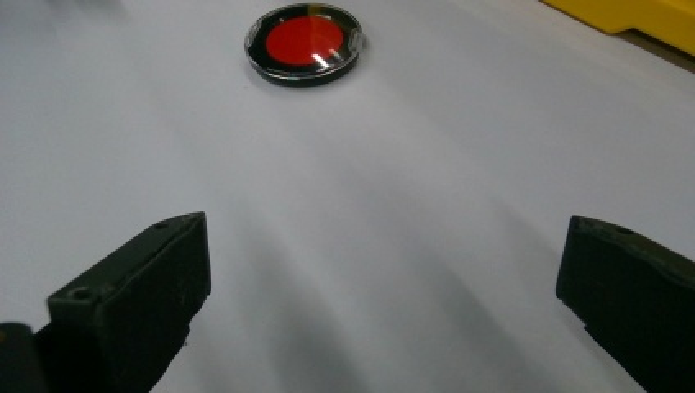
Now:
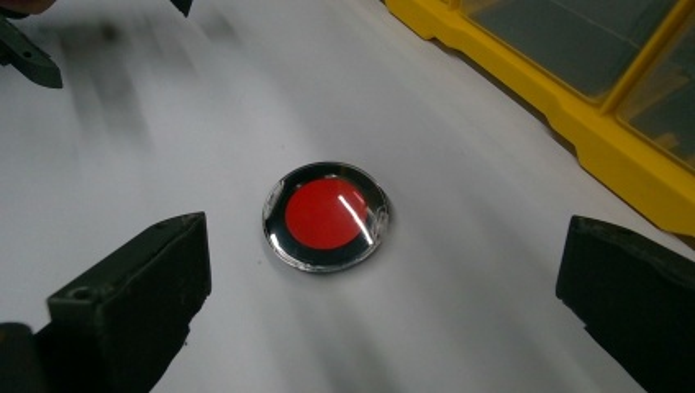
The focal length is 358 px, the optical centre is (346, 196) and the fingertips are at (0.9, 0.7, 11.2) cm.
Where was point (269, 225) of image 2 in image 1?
[251, 51]
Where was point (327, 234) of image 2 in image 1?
[306, 53]
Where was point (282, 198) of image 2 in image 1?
[262, 33]
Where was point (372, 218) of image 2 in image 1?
[348, 39]
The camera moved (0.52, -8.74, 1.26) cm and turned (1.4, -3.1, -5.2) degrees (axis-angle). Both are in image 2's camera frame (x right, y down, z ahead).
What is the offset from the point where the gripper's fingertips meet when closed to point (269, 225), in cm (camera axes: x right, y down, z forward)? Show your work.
Same point in image 1: (251, 51)
Lens distortion: small
Corrected for the turn = (251, 51) rotated by (-1.4, 3.1, 5.2) degrees = (285, 56)
Shift in y = 56 - 225 = -169 px
Pixels from centre = 56 - 196 = -140 px
Depth = (focal length × move down - pixels from centre × move ahead) / shift = (358 × (-8.74) - (-140) × 1.26) / (-169) = (-3128.92 - (-176.4)) / (-169) = -2952.52 / (-169) = 17.5 cm
Right of the camera = (x - centre x) × depth / focal length = (269 - 346) × 17.5 / 358 = -3.8 cm
Down from the camera = (y - centre y) × depth / focal length = (225 - 196) × 17.5 / 358 = 1.4 cm
Offset = (right, down, depth) - fingertips = (-3.8, 1.4, 17.5) - (0.9, 0.7, 11.2) = (-4.7, 0.7, 6.3) cm
Between the fingers? no
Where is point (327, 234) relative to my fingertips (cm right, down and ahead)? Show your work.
Same point in image 1: (306, 53)
Lens distortion: small
Corrected for the turn = (306, 53) rotated by (-1.4, 3.1, 5.2) degrees = (338, 61)
Shift in y = 61 - 234 = -173 px
Pixels from centre = 61 - 196 = -135 px
Depth = (focal length × move down - pixels from centre × move ahead) / shift = (358 × (-8.74) - (-135) × 1.26) / (-173) = (-3128.92 - (-170.1)) / (-173) = -2958.82 / (-173) = 17.1 cm
Right of the camera = (x - centre x) × depth / focal length = (327 - 346) × 17.1 / 358 = -0.9 cm
Down from the camera = (y - centre y) × depth / focal length = (234 - 196) × 17.1 / 358 = 1.8 cm
Offset = (right, down, depth) - fingertips = (-0.9, 1.8, 17.1) - (0.9, 0.7, 11.2) = (-1.8, 1.1, 5.9) cm
Between the fingers? no
